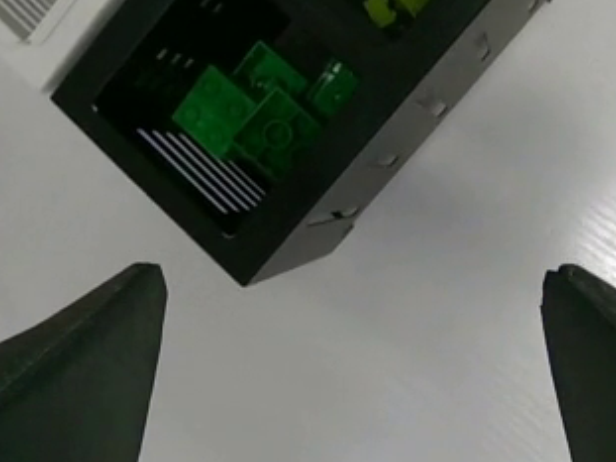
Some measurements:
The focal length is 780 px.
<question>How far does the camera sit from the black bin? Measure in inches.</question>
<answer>10.7 inches</answer>
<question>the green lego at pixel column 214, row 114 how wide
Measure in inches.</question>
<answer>1.1 inches</answer>
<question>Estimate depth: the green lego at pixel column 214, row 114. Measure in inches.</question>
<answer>13.7 inches</answer>
